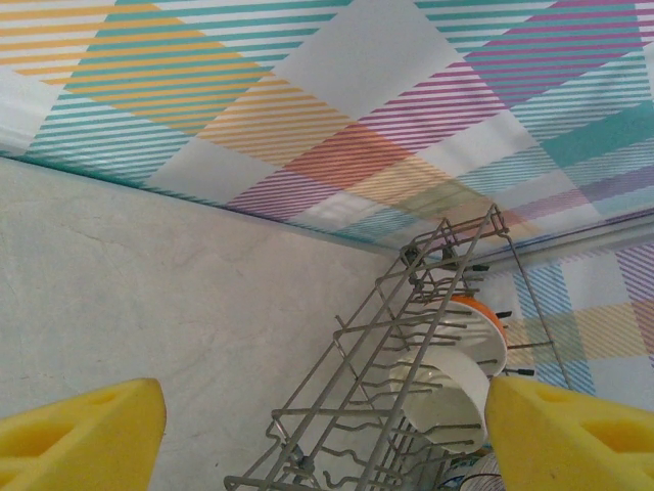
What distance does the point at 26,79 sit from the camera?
0.226m

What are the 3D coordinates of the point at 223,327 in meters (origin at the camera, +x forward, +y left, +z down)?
(0.365, 0.089, 0.074)

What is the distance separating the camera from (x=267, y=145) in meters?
0.327

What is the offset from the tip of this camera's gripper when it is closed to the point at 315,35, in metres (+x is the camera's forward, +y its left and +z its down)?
(0.131, 0.004, -0.154)

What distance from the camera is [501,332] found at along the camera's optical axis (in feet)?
1.559

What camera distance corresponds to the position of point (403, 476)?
46.3 cm

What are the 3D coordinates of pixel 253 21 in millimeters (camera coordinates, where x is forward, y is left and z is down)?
(210, 36, -119)

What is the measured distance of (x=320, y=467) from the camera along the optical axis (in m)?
0.405

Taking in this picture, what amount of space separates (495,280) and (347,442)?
529 mm

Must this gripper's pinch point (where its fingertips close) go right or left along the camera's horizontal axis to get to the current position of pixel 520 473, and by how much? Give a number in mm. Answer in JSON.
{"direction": "right", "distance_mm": 39}

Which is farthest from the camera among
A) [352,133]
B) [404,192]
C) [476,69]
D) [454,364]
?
[404,192]

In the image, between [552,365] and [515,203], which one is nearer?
[515,203]

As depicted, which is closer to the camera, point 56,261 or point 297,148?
point 56,261

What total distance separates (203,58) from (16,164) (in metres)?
0.162

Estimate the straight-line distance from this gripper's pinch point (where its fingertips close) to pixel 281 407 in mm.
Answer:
321

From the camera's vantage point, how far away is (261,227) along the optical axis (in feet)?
1.428

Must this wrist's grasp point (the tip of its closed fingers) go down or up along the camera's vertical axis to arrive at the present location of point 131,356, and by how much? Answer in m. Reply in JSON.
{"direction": "down", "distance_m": 0.047}

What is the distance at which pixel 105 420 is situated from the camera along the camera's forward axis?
0.070 meters

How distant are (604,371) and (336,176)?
2.049 feet

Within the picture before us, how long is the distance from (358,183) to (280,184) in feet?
0.269

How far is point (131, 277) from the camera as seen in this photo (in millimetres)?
316

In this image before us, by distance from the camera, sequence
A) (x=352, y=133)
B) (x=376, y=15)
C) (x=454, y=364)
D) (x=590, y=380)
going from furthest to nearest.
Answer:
(x=590, y=380), (x=454, y=364), (x=352, y=133), (x=376, y=15)

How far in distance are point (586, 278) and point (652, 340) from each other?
0.438 feet

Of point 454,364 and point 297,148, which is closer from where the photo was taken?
point 297,148

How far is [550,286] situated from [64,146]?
31.26 inches

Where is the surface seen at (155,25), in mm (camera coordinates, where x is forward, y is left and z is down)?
(204, 85, -114)

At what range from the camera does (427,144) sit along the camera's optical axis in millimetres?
360
